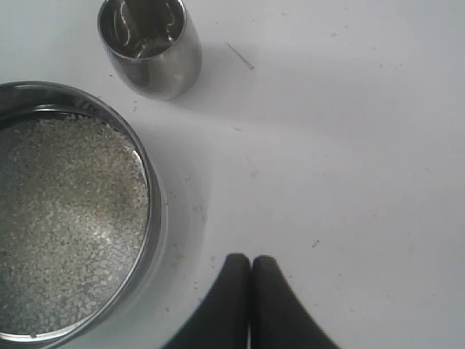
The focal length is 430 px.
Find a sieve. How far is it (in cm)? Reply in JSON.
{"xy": [155, 218], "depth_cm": 35.8}
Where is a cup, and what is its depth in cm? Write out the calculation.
Position in the image: (146, 39)
Edge pixels: (106, 50), (201, 50)
Apparent size = 201 - 106 = 95 px
True size: about 8.5 cm
Depth = focal length * true size / apparent size = 430 * 8.5 / 95 = 38.5 cm
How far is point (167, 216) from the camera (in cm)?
38.6
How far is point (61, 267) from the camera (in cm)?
37.5
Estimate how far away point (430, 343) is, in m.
0.343
